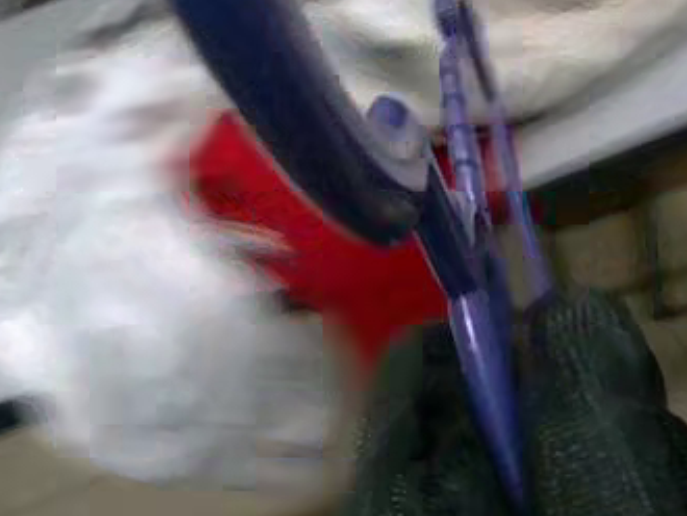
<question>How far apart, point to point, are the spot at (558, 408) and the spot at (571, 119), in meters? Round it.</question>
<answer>0.28</answer>
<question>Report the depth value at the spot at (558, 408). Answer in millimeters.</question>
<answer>65</answer>
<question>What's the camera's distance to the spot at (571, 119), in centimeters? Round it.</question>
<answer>32</answer>
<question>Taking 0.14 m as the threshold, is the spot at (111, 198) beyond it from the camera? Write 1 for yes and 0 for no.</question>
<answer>1</answer>
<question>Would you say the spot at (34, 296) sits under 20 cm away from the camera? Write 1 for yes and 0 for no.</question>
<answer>0</answer>
